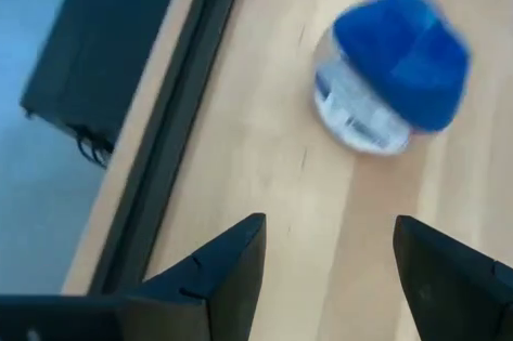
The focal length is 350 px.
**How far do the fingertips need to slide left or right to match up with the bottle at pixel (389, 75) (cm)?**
right: 2.9

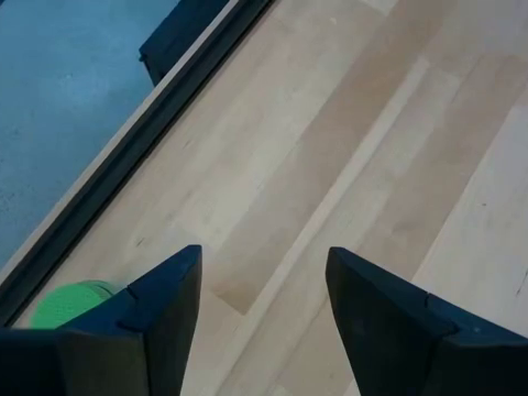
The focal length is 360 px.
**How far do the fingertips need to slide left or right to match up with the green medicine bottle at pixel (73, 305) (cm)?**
left: 10.0

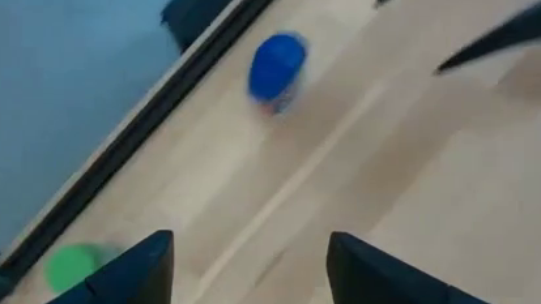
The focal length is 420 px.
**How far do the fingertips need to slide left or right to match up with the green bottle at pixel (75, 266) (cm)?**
left: 12.9

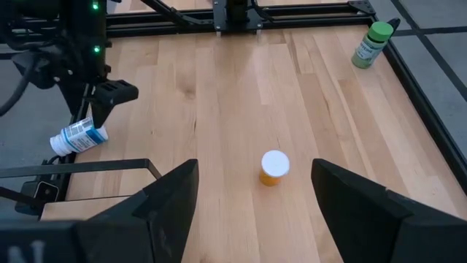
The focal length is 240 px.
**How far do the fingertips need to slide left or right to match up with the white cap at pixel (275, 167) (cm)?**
right: 5.7

